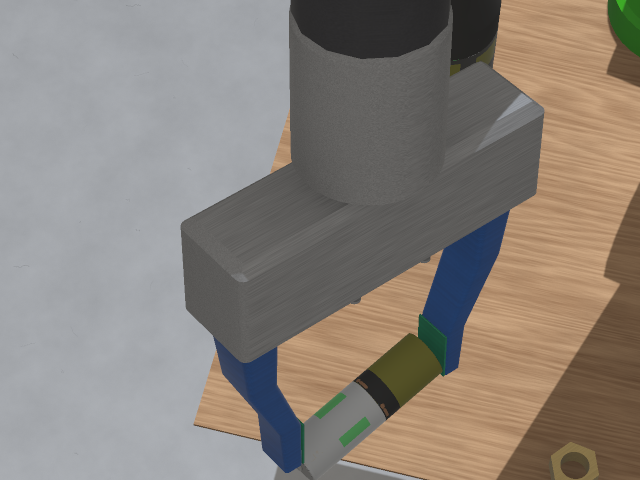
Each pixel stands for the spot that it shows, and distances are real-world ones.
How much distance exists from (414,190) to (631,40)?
25.65 inches

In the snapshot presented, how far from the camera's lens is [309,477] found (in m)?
0.874

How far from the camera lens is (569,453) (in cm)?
125.1

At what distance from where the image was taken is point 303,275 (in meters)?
0.765

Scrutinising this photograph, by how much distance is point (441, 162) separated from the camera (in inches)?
30.33

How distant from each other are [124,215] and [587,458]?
1219 millimetres

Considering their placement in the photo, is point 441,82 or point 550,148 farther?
point 550,148

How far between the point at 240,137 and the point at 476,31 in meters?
1.223

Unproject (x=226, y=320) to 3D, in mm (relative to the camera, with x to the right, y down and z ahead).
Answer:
(-33, 29, 768)

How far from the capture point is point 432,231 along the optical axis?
2.634ft

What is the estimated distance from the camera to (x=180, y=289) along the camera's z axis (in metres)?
2.356

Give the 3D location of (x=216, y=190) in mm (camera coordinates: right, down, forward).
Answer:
(-115, -55, 2415)

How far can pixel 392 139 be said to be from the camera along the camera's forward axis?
0.740 metres

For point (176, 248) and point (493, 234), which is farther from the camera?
point (176, 248)

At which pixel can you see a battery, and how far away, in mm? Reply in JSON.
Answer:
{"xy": [367, 404], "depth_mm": 871}

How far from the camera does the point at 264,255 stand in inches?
29.49

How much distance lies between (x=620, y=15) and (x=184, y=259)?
26.31 inches

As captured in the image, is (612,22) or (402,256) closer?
(402,256)
